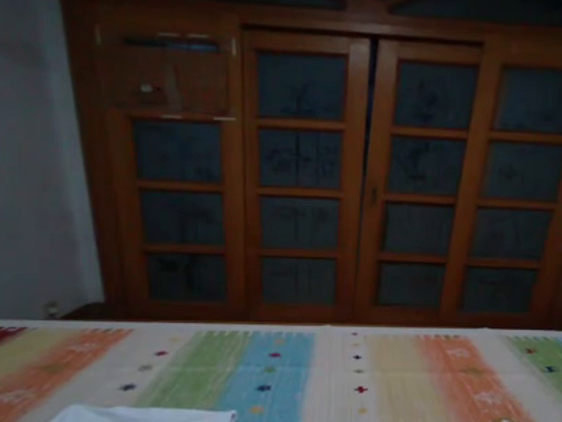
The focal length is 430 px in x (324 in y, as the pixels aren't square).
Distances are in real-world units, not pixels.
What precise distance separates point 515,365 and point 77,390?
709mm

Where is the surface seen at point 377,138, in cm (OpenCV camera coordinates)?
(48.8, -47.2, 216.2)

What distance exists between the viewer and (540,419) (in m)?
0.495

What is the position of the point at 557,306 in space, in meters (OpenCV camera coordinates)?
(1.623, 0.723, 2.177)

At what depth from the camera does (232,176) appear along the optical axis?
2.362 metres

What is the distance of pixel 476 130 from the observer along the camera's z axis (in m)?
2.012

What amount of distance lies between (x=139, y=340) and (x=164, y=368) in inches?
5.71

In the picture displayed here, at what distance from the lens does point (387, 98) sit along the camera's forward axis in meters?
2.073

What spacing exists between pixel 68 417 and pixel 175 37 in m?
2.027

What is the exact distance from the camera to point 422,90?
203.5cm

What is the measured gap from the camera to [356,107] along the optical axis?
2144mm

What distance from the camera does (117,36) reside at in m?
2.157

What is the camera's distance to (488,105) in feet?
6.435

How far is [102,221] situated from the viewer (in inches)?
100.94

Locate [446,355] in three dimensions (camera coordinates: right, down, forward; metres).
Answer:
(0.305, 0.355, 0.714)

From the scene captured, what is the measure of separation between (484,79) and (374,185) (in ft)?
2.630

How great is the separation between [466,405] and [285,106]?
6.204 feet
